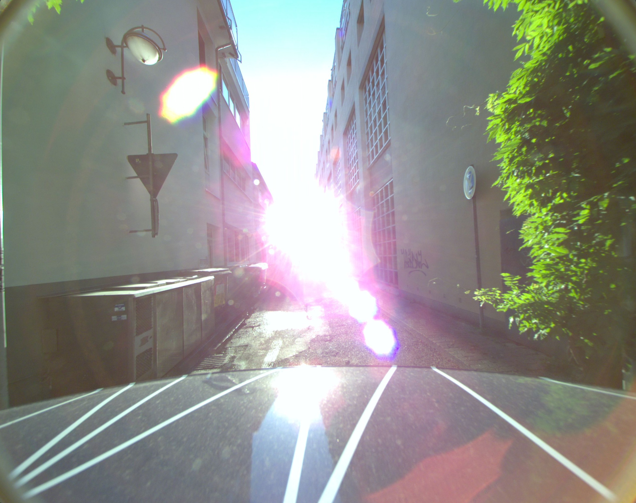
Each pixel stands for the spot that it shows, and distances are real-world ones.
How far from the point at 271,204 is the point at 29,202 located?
18.8 m

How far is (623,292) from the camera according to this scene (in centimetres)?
154

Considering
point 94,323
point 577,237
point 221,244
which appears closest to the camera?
point 577,237

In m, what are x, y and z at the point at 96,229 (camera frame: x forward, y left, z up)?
(3.19, 3.19, 0.35)

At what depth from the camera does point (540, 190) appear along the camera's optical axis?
1766mm

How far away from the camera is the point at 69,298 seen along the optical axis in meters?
2.79

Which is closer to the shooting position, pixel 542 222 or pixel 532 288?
pixel 532 288

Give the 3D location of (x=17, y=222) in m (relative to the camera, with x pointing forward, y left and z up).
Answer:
(2.30, 3.10, 0.33)

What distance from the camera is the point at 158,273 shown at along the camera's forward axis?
14.7 feet

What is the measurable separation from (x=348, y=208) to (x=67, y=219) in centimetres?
1435

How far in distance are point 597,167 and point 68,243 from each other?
5.18 meters

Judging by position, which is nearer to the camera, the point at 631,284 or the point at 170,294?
the point at 631,284

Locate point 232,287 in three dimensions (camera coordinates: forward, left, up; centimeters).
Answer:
(881, 340, -134)

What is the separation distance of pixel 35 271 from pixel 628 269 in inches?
213

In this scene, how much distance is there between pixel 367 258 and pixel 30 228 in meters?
10.7

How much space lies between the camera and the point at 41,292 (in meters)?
2.48

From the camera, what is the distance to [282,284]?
50.0 feet

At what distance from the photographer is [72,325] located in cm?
244

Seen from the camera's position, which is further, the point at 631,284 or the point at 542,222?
the point at 542,222

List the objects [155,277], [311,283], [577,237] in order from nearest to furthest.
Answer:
1. [577,237]
2. [155,277]
3. [311,283]

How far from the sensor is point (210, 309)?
4807mm

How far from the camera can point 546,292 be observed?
1.84 metres

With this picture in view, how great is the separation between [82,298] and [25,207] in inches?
47.8
